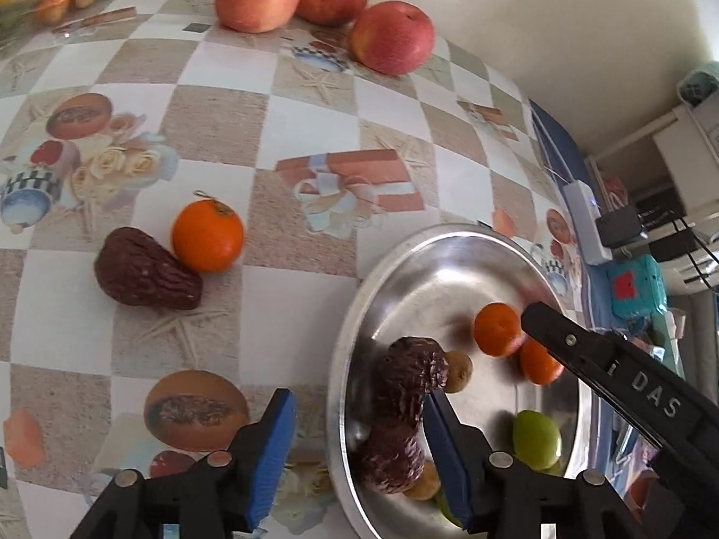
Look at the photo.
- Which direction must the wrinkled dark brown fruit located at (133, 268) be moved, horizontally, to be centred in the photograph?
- Right.
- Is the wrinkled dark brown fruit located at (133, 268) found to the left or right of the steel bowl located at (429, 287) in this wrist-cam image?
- Left.
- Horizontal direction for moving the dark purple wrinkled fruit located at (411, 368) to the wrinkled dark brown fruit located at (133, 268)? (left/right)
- Left.
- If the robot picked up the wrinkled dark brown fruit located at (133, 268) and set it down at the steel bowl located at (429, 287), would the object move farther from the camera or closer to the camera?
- Farther.
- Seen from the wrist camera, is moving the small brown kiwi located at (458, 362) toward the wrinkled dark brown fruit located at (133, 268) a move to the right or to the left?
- Left.
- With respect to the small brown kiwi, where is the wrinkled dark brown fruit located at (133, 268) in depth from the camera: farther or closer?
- Closer.
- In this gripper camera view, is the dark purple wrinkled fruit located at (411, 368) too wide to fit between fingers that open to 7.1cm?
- No.
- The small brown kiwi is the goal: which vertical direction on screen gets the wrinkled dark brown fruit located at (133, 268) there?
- Down.
